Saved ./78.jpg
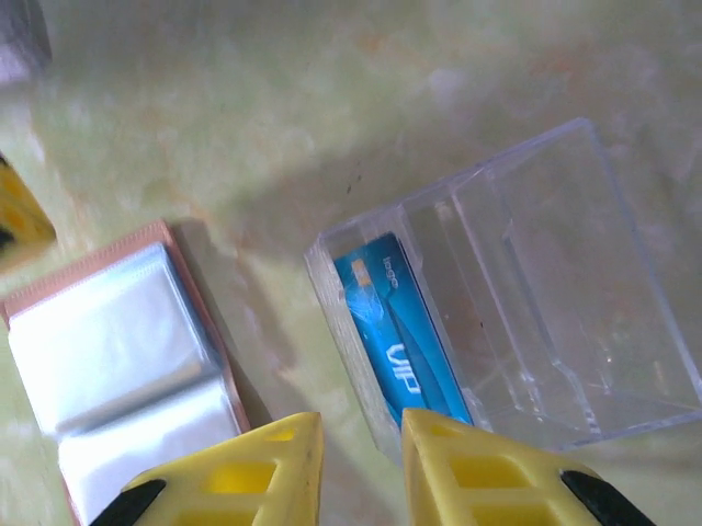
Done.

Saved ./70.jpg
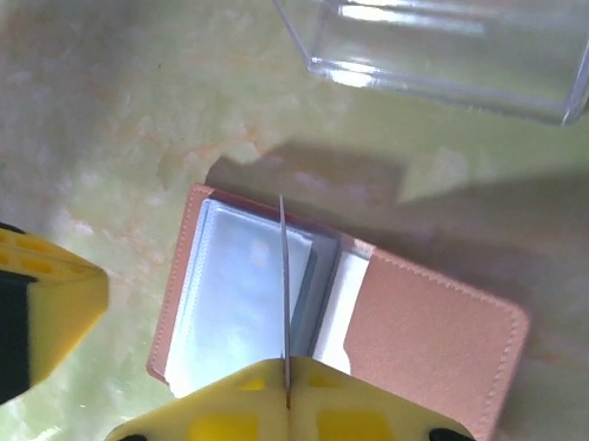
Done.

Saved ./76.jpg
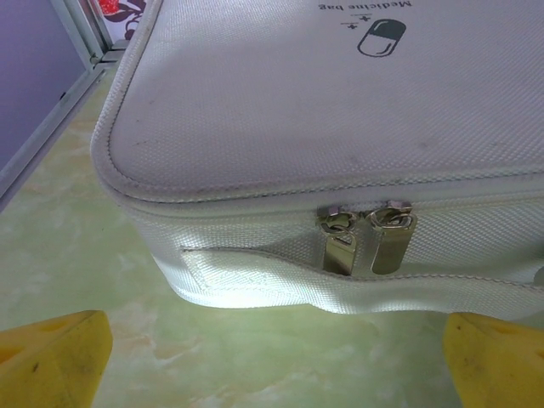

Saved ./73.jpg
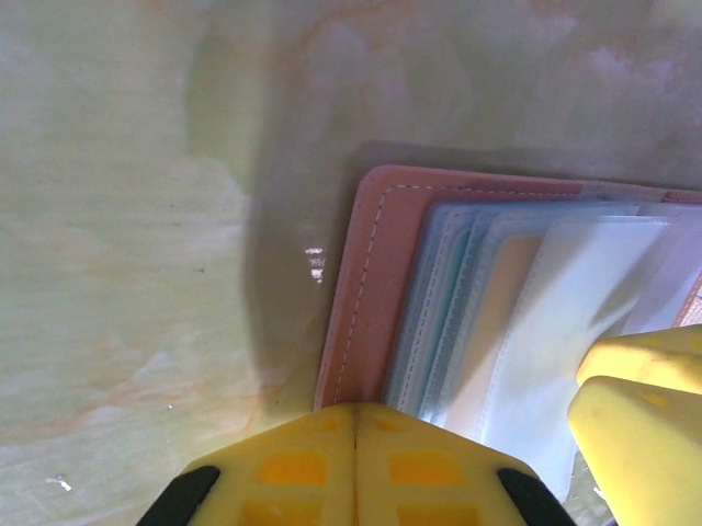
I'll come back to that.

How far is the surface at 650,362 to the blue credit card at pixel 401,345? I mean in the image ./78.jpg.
The distance is about 11.8 centimeters.
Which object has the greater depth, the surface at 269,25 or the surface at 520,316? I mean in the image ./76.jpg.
I think the surface at 269,25.
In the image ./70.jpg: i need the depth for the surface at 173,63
About 23.8 centimeters from the camera.
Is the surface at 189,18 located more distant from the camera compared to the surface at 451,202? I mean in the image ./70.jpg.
Yes
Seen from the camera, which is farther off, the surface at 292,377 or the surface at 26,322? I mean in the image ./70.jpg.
The farther one is the surface at 26,322.
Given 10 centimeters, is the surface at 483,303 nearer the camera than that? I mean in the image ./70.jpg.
No
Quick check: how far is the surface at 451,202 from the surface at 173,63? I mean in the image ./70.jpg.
That's roughly 15.8 centimeters.
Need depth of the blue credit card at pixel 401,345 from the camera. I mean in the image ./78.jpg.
Roughly 17.2 centimeters from the viewpoint.
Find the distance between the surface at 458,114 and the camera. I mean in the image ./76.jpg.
Roughly 11.3 centimeters.
